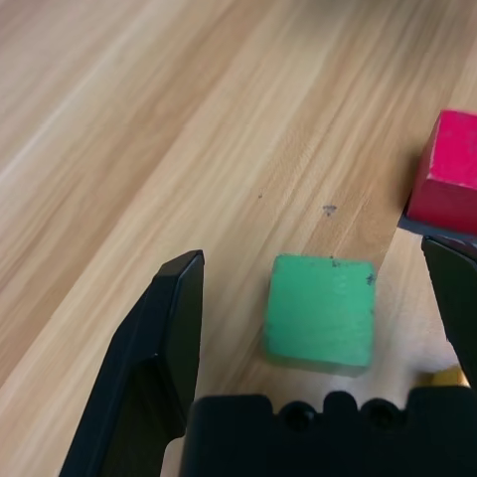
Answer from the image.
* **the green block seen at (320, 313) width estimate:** 1.6 in
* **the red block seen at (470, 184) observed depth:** 6.5 in
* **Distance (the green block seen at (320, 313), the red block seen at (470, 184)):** 3.3 in
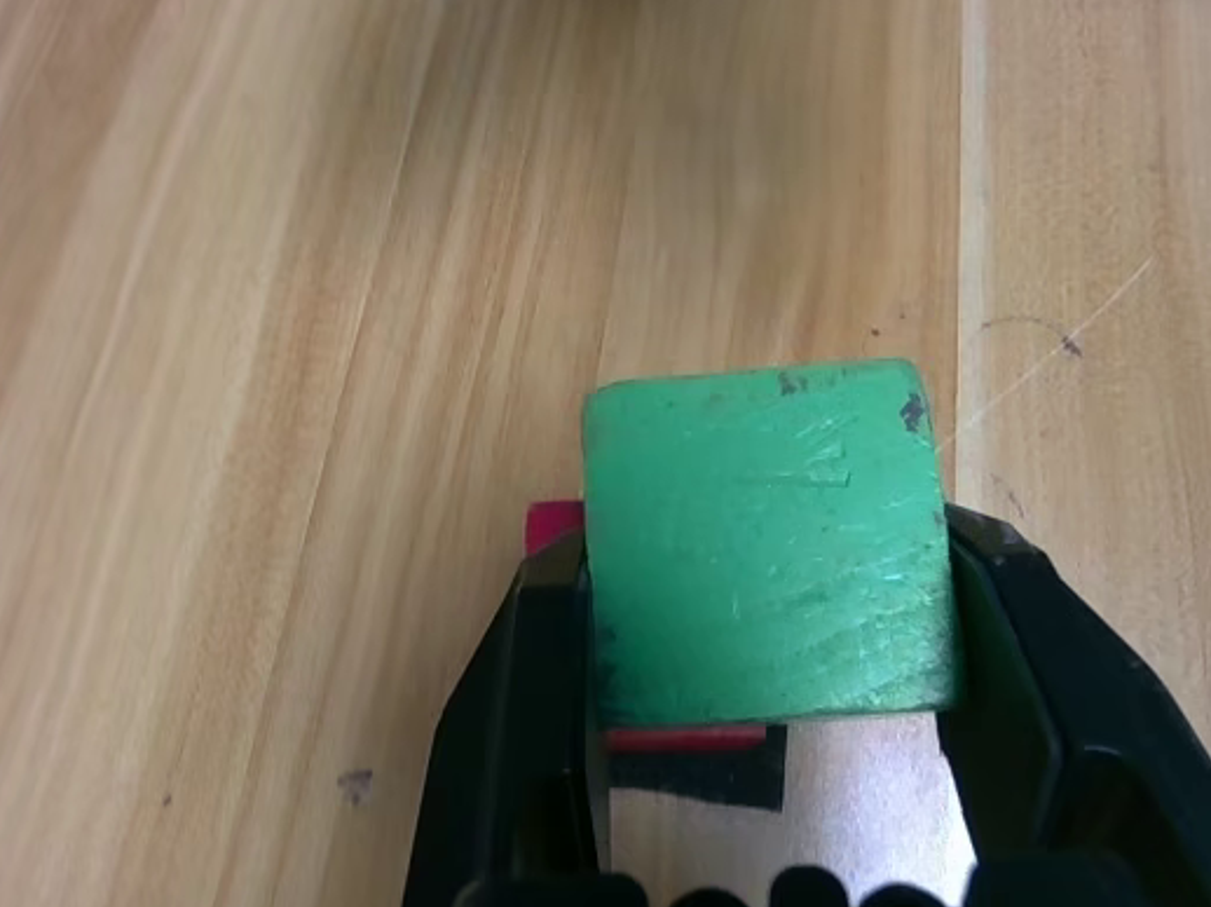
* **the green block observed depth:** 4.4 in
